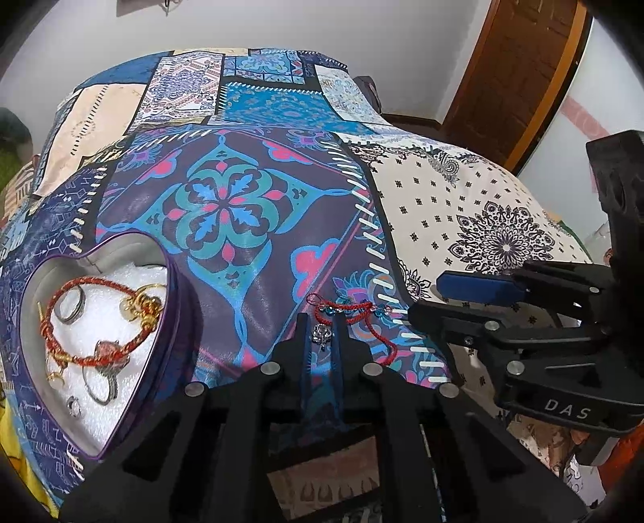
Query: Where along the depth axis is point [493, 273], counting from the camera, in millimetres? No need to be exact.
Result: 161
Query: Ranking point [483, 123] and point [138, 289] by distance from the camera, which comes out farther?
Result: point [483, 123]
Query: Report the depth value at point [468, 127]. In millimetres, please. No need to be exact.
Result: 1486
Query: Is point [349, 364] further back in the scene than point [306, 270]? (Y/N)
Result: N
